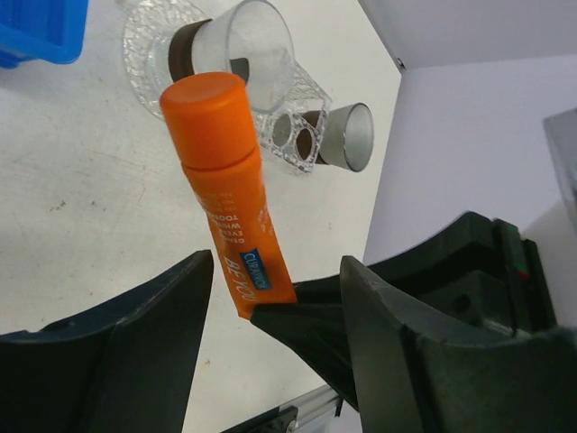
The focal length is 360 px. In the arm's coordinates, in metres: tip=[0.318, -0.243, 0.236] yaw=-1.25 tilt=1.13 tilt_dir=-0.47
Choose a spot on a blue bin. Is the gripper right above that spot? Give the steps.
Blue bin: at (39, 29)
Where the gripper would land: (261, 258)
Error right in the image: about -0.023 m
Error up in the image: about 0.109 m
Image right, in the arm's axes = (cos(yaw), sin(yaw)) = (cos(-1.25), sin(-1.25)) = (0.315, -0.949)
Image up, in the arm's axes = (-sin(yaw), cos(yaw)) = (0.949, 0.315)
Move = error right * image right + error up * image up = -0.023 * (0.315, -0.949) + 0.109 * (0.949, 0.315) = (0.096, 0.056) m
New position = tip + move = (0.318, -0.243) + (0.096, 0.056) = (0.414, -0.187) m
Distance to move = sqrt(0.096^2 + 0.056^2) = 0.111 m
Lined up (within 0.02 m)? 0.111 >= 0.02, so no
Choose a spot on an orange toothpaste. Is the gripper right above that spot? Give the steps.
Orange toothpaste: at (205, 107)
Where the gripper would land: (261, 258)
Error right in the image: about -0.041 m
Error up in the image: about 0.058 m
Image right, in the arm's axes = (cos(yaw), sin(yaw)) = (cos(-1.25), sin(-1.25)) = (0.315, -0.949)
Image up, in the arm's axes = (-sin(yaw), cos(yaw)) = (0.949, 0.315)
Move = error right * image right + error up * image up = -0.041 * (0.315, -0.949) + 0.058 * (0.949, 0.315) = (0.042, 0.057) m
New position = tip + move = (0.318, -0.243) + (0.042, 0.057) = (0.360, -0.186) m
Distance to move = sqrt(0.042^2 + 0.057^2) = 0.071 m
Lined up (within 0.02 m)? 0.071 >= 0.02, so no
